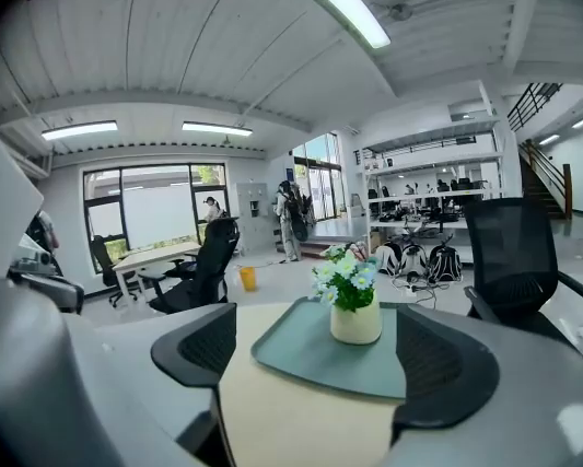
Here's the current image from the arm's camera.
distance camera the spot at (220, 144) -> 3.76 m
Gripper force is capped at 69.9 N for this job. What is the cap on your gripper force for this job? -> 69.9 N
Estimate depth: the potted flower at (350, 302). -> 0.25 m
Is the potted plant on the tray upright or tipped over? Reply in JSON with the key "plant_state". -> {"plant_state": "upright"}
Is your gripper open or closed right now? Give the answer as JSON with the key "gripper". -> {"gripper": "open"}
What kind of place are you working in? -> An indoor office or workshop space
